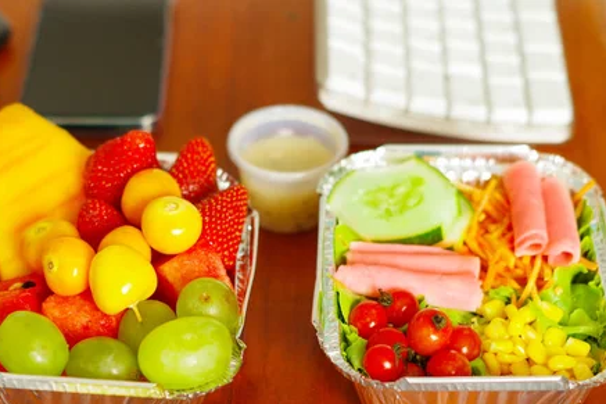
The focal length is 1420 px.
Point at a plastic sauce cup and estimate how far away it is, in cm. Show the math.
Position in the image: (286, 186)
Endpoints: (282, 232), (289, 106)
Span in pixels = √((289 - 282)² + (232 - 106)²) = 126 px
True span ≈ 5.4 cm
Distance = focal length × true span / span in pixels = 1420 × 5.4 / 126 = 60.9 cm
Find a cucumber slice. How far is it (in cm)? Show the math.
Position in the image: (397, 203)
Endpoints: (327, 200), (456, 204)
Span in pixels = √((456 - 327)² + (204 - 200)²) = 129 px
True span ≈ 5.2 cm
Distance = focal length × true span / span in pixels = 1420 × 5.2 / 129 = 57.2 cm
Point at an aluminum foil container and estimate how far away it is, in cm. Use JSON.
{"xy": [477, 392], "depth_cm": 50.6}
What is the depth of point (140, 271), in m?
0.52
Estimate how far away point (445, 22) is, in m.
0.67
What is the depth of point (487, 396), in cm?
50.9
